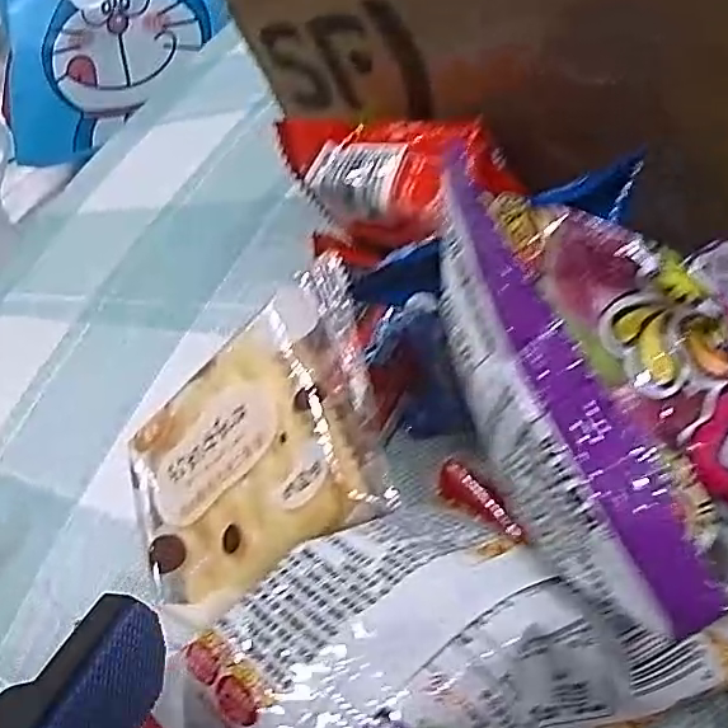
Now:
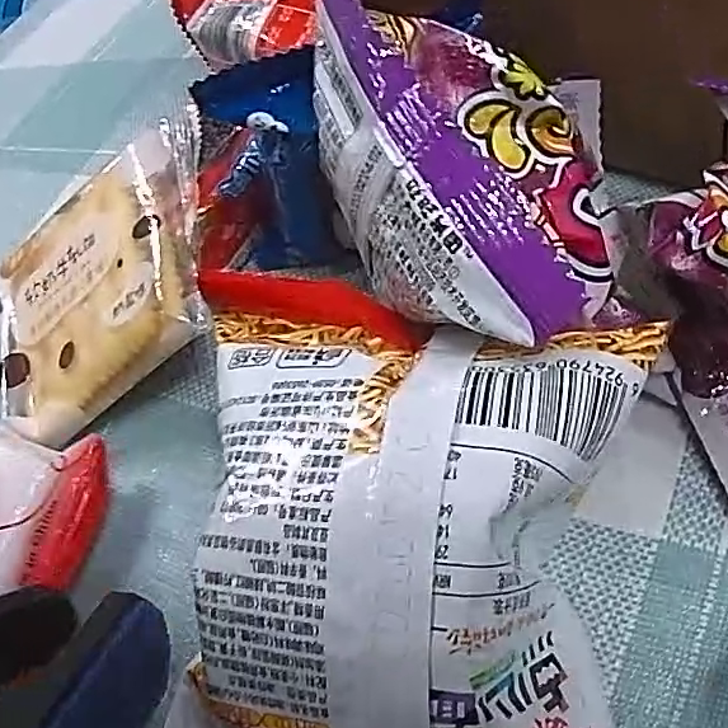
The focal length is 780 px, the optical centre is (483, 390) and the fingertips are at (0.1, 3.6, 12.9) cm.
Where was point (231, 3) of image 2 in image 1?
[352, 151]
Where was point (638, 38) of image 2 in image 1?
out of view
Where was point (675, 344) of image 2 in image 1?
out of view
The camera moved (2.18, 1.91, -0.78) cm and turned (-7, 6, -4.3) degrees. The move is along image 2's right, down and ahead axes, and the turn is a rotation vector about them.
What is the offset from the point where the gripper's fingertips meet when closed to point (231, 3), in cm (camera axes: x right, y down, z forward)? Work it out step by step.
In image 1: (352, 151)
Lens distortion: too large to triangulate
Estimated depth ≈ 18.7 cm
Right of the camera ≈ -6.9 cm
Down from the camera ≈ -10.6 cm
Offset = (right, down, depth) - fingertips = (-6.9, -10.6, 18.7) - (0.1, 3.6, 12.9) = (-7.0, -14.2, 5.8) cm
Between the fingers? no
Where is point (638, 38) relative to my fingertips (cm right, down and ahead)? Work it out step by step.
In image 1: out of view, so can't triangulate
Estimated depth ≈ 16.2 cm
Right of the camera ≈ 3.5 cm
Down from the camera ≈ -8.0 cm
Offset = (right, down, depth) - fingertips = (3.5, -8.0, 16.2) - (0.1, 3.6, 12.9) = (3.4, -11.6, 3.3) cm
Between the fingers? no
